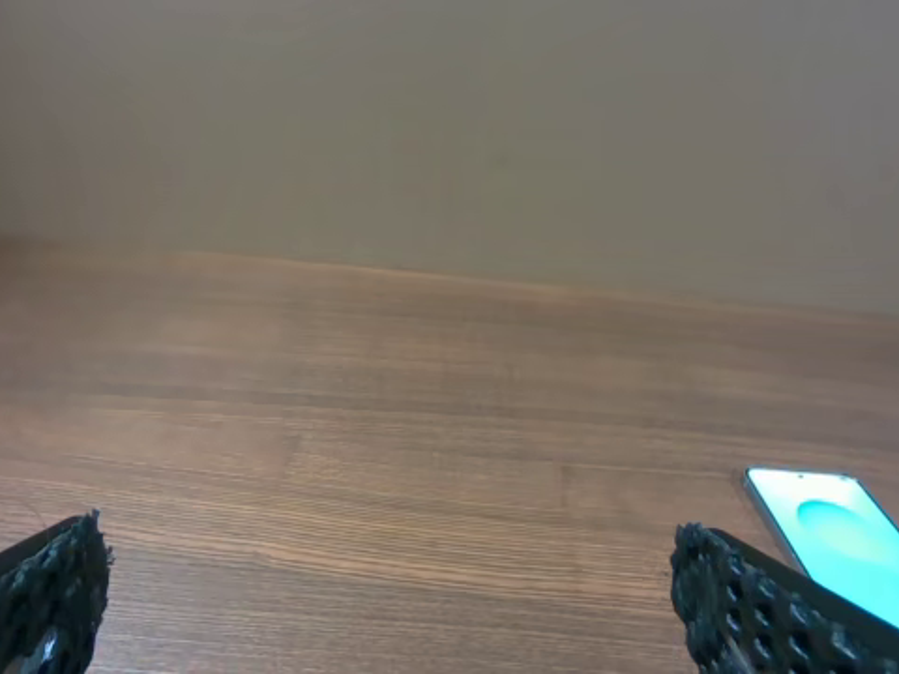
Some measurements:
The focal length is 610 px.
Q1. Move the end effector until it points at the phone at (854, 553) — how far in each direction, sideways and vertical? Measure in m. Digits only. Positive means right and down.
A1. 0.244, 0.175

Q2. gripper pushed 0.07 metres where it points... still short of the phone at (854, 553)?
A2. Yes.

